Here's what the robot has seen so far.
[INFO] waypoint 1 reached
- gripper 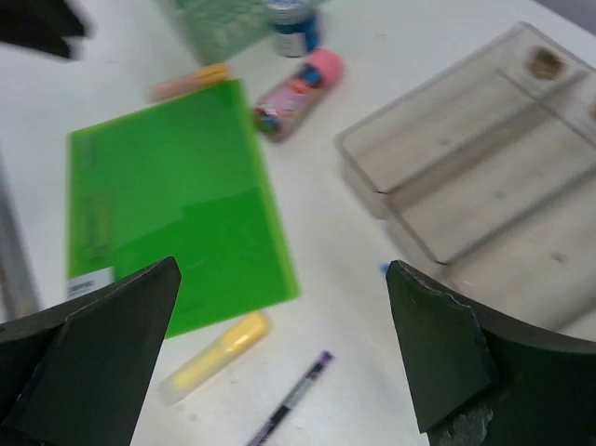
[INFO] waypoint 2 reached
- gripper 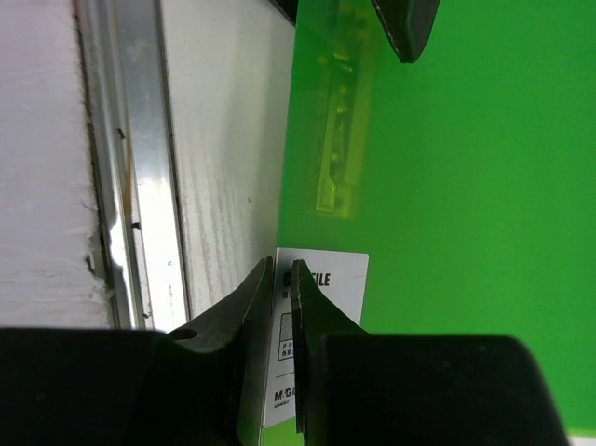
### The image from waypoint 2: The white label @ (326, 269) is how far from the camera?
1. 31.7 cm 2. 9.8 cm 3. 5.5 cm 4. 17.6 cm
4.

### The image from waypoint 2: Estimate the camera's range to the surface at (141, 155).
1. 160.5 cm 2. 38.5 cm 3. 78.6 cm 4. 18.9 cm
4.

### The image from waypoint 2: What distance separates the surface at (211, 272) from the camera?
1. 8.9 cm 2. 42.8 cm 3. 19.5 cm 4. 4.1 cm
3.

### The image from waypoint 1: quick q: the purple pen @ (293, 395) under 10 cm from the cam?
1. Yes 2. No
2.

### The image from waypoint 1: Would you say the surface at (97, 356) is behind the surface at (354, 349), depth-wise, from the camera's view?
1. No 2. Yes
1.

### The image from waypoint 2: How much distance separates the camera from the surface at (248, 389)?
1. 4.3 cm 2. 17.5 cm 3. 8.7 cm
3.

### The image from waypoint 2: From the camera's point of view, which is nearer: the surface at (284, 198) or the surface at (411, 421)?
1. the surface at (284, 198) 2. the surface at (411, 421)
2.

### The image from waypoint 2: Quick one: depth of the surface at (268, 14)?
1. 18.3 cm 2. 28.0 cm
1.

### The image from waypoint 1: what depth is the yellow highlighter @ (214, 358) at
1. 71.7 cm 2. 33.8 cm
2.

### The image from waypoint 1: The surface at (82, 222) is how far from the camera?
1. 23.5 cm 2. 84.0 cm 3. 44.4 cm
3.

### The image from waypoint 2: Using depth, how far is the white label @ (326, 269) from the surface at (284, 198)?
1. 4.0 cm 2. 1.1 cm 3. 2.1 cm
1.

